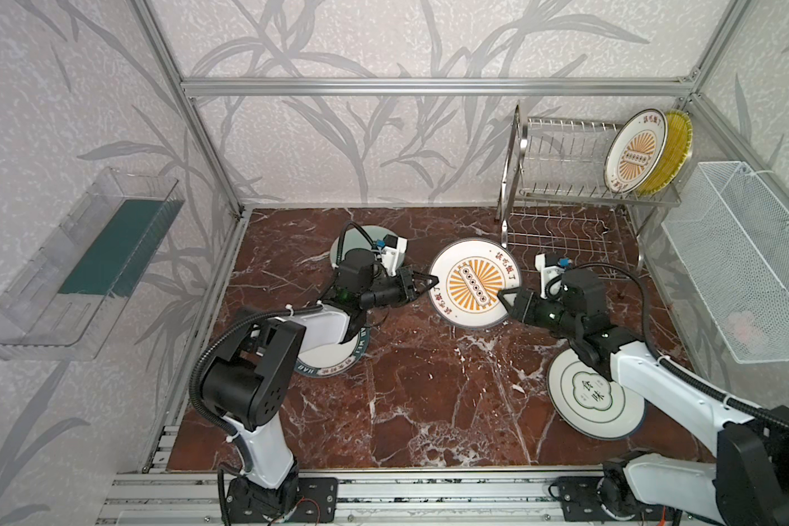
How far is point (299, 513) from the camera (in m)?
0.733
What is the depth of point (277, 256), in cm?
112.3
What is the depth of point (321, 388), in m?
0.894
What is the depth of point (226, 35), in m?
0.894
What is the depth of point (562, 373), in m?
0.904
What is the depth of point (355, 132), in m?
1.090
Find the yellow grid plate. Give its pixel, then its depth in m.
(680, 133), 0.807 m
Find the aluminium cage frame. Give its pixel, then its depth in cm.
(189, 88), 96.1 cm
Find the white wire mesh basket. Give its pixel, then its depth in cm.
(786, 305), 61.2 cm
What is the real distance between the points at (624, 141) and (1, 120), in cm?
108.9
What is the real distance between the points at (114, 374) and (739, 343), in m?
1.163
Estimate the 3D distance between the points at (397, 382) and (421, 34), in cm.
76.1
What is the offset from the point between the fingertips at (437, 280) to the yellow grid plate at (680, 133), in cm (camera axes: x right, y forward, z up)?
47.1, -8.2, 29.6
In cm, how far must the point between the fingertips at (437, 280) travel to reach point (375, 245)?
15.4
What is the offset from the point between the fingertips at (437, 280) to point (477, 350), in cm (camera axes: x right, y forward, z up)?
9.5, 6.0, -16.7
